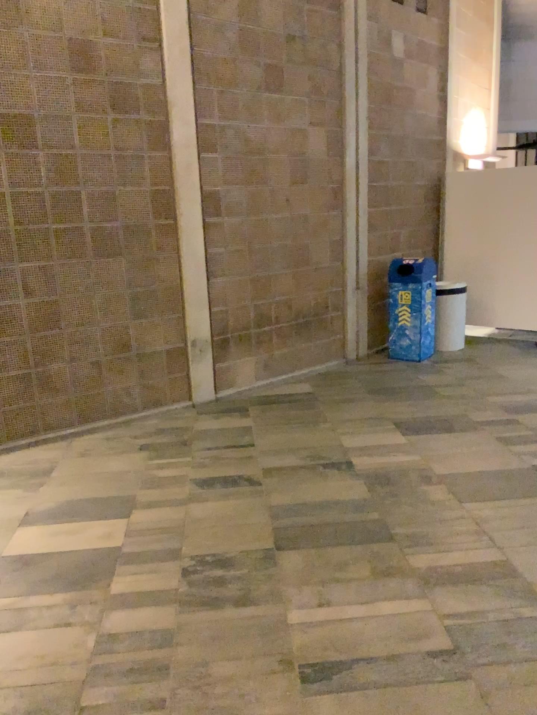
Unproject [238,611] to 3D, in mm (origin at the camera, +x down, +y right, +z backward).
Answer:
(1085, -122, -2453)

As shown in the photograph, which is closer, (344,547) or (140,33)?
(344,547)

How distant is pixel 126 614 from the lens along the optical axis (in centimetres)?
246

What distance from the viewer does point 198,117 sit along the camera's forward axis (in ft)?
15.5

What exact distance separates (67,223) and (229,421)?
74.9 inches

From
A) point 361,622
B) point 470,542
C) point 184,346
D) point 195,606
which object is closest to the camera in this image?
point 361,622

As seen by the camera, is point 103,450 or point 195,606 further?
point 103,450

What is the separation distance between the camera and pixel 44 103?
159 inches

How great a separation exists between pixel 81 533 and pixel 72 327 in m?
1.80

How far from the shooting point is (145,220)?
182 inches

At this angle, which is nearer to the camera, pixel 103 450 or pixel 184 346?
pixel 103 450

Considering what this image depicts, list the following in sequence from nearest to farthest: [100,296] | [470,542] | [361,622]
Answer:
1. [361,622]
2. [470,542]
3. [100,296]

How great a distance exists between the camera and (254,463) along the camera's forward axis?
12.7ft

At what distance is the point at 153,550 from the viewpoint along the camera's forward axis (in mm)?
2930

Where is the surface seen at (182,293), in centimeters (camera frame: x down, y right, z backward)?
(-46, -69, -482)

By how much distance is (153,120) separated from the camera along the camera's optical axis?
4500 mm

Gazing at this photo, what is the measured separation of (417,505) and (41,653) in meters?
1.96

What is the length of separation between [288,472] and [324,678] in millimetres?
1700

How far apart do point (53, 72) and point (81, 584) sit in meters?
3.30

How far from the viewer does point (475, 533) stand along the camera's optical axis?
292 centimetres

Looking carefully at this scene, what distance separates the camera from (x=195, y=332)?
195 inches

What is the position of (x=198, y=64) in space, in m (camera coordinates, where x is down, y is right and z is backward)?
(-2.25, -0.54, -4.66)

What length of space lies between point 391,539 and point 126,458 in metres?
1.95
